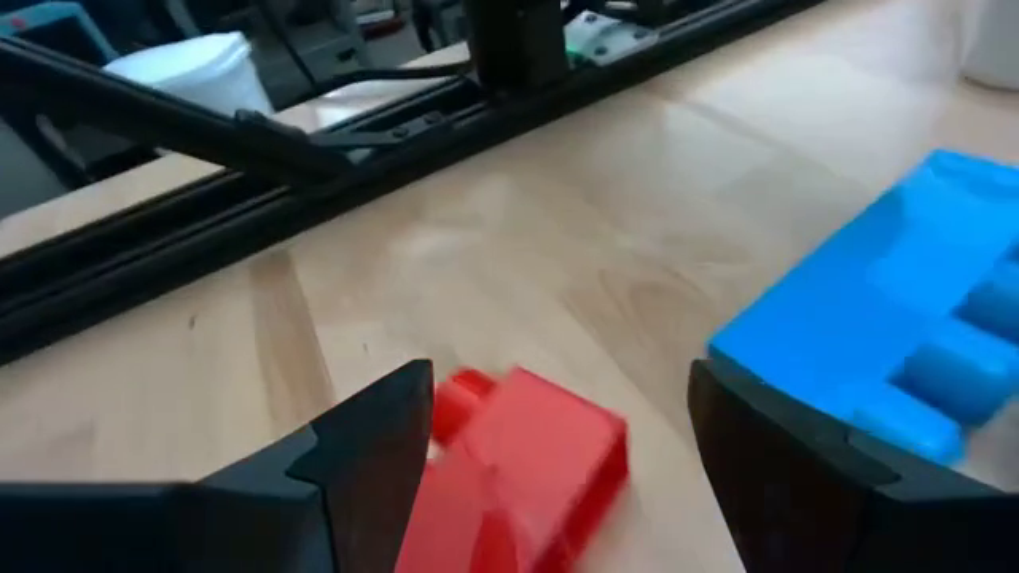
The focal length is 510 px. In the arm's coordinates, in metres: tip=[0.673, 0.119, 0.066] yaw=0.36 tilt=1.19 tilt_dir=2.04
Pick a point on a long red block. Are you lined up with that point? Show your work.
Long red block: pixel (518, 468)
Spot straight below the gripper: (586, 453)
Offset right in the picture ≈ -0.018 m
Offset up in the picture ≈ -0.002 m
Picture right, in the arm's axes = (cos(yaw), sin(yaw)) = (cos(0.36), sin(0.36)) = (0.936, 0.352)
Picture up, in the arm's axes = (-sin(yaw), cos(yaw)) = (-0.352, 0.936)
Move = offset right × picture right + offset up × picture up = -0.018 × (0.936, 0.352) + (-0.002) × (-0.352, 0.936) = (-0.016, -0.008) m
New position = tip + move = (0.673, 0.119) + (-0.016, -0.008) = (0.657, 0.111) m
Length of the move = √((-0.016)² + (-0.008)²) = 0.018 m
Lined up (within 0.02 m)? 0.018 < 0.02, so yes
